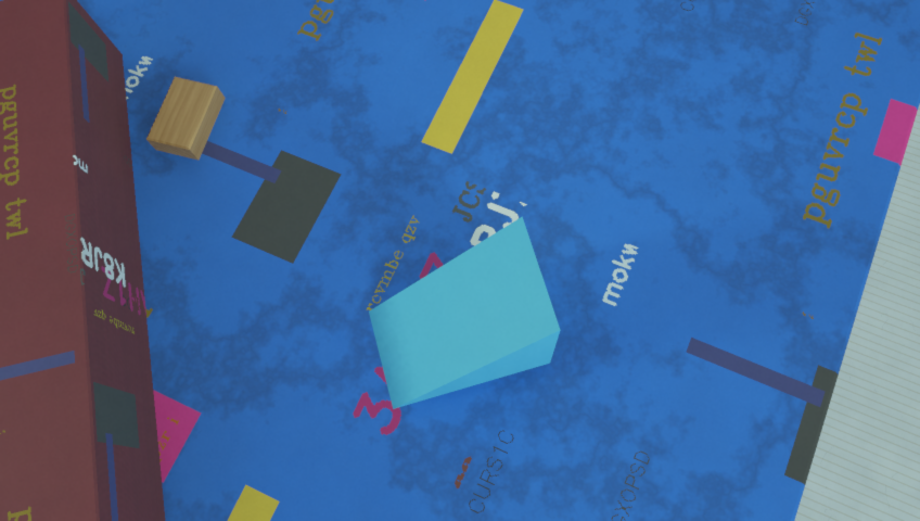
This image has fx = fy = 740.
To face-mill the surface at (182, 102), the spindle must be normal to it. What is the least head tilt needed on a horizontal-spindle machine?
approximately 90 degrees
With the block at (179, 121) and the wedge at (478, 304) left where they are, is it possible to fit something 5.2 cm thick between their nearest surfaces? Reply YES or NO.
YES
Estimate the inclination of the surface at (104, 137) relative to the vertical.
approximately 0 degrees
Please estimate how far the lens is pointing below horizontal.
approximately 71 degrees
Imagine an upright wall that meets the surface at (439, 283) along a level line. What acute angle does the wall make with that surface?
approximately 48 degrees
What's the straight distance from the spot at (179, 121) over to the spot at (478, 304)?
approximately 17.5 cm
